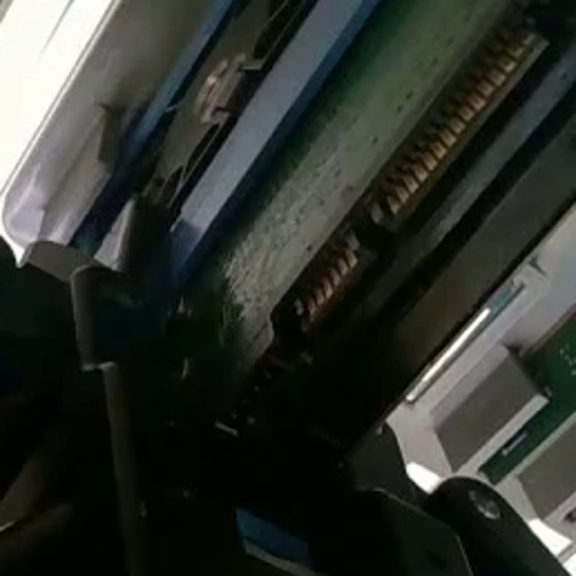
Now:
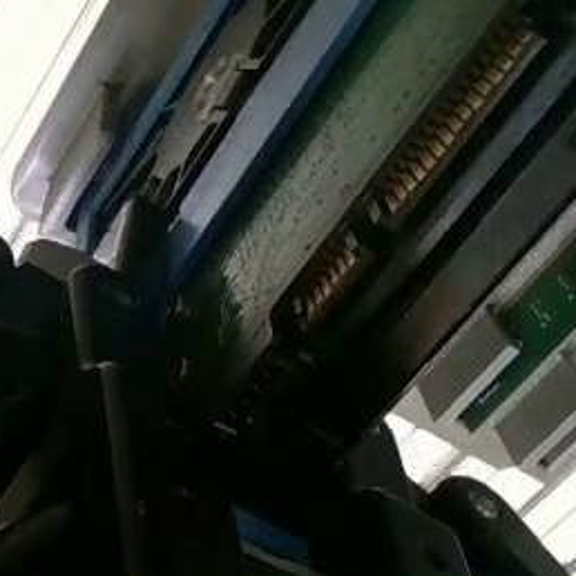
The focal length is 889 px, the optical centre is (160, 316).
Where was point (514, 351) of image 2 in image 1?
[543, 400]
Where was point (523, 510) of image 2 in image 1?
hidden
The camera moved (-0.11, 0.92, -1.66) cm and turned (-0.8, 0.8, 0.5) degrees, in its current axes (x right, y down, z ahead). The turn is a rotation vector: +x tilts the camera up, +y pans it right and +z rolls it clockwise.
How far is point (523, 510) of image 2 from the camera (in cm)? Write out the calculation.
Same point in image 1: hidden, so can't triangulate
Estimated depth ≈ 33.4 cm
